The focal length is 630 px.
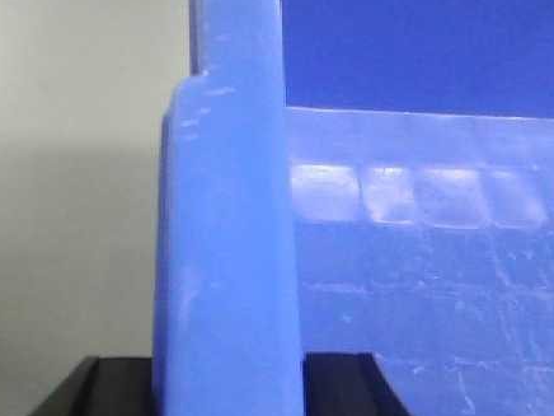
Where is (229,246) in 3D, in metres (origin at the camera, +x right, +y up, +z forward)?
(-0.007, -0.006, 0.094)

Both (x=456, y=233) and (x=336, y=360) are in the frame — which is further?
(x=456, y=233)

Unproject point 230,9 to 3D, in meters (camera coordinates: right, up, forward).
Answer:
(-0.009, 0.037, 0.118)

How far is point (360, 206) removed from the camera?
0.974 ft

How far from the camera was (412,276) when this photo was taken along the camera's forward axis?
281mm

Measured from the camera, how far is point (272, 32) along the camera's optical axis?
0.12m

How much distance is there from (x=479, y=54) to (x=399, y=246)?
9.2 cm

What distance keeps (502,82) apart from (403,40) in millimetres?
49

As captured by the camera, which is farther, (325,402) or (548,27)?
(548,27)

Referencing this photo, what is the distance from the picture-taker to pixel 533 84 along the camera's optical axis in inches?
11.91

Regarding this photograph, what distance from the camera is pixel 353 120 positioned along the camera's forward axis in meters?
0.31

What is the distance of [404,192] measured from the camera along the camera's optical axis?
0.29 metres

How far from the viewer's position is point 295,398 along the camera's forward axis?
3.42 inches

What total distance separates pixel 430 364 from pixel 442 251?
51 millimetres

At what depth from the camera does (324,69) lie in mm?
307

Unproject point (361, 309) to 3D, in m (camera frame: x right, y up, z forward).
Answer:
(0.038, -0.046, 0.290)

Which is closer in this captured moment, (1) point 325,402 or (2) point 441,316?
(1) point 325,402

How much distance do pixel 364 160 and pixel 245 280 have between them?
0.21m

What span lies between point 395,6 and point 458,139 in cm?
7.8

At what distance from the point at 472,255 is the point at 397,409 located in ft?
0.70

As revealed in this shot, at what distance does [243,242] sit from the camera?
0.09 meters
